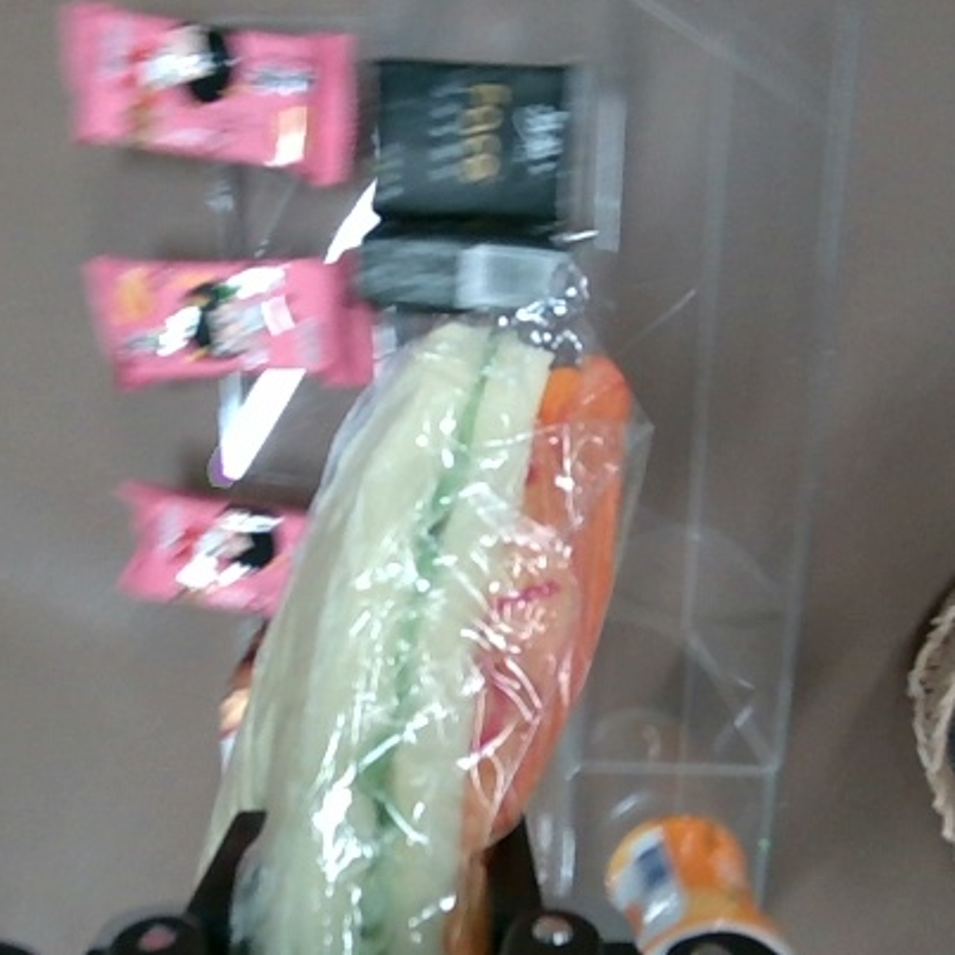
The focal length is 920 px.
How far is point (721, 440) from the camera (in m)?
0.459
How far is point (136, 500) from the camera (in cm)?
42.3
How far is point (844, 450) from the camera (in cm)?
45.6
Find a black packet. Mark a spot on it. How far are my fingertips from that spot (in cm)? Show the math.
Where the fingertips would meet: pixel (385, 850), depth: about 15.5 cm
Black packet: pixel (471, 141), depth: about 31.7 cm
Forward = object depth - fingertip depth = 31.7 - 15.5 = 16.2 cm
Right of the fingertips: about 2.0 cm
Down from the fingertips: about -19.1 cm
Straight-line distance = sqrt(forward^2 + right^2 + down^2) = sqrt(16.2^2 + 2.0^2 + (-19.1)^2) = 25.1 cm
